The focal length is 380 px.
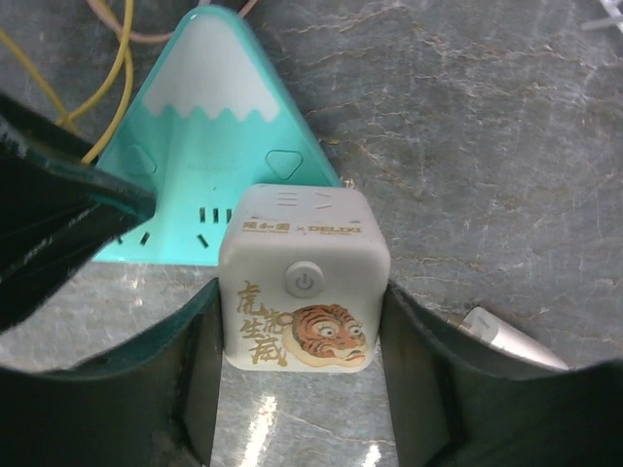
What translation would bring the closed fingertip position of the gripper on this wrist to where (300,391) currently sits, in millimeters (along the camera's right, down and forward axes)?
(-4, 83, 102)

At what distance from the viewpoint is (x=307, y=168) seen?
0.174 meters

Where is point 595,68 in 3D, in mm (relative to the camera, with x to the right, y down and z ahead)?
(156, -91, 206)

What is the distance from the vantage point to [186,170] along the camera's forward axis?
6.70 inches

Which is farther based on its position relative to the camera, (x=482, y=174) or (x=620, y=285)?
(x=620, y=285)

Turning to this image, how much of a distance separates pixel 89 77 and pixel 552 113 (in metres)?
0.250

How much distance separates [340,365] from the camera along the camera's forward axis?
0.433 feet

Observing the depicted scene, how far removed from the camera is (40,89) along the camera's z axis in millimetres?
195

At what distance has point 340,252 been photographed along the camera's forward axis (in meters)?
0.119

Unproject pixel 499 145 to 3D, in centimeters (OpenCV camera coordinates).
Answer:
(10.8, -5.0, 21.5)

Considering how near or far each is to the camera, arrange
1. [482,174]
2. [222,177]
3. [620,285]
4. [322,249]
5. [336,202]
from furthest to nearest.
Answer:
[620,285]
[482,174]
[222,177]
[336,202]
[322,249]

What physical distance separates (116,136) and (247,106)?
0.058 m

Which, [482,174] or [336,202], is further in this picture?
[482,174]

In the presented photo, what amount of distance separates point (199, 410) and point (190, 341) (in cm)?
4.3

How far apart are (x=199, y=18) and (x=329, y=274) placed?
4.31 inches

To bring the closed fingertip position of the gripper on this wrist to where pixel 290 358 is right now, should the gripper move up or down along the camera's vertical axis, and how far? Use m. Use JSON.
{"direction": "down", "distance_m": 0.022}

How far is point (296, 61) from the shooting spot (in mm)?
197

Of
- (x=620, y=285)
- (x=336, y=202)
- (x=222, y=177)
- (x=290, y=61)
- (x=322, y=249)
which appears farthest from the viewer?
(x=620, y=285)

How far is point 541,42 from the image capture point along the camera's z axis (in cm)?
20.1

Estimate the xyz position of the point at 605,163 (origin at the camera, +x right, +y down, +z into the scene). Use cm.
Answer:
(17.4, -4.1, 22.1)

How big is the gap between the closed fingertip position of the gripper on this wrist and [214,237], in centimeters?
6.1

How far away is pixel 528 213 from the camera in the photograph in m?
0.226

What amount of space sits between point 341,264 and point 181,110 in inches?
3.80

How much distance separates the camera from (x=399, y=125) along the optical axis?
0.685ft

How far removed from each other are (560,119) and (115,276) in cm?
27.1

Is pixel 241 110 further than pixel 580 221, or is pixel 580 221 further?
pixel 580 221

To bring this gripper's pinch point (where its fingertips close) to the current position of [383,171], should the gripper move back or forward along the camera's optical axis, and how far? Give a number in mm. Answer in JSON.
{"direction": "forward", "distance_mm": 66}
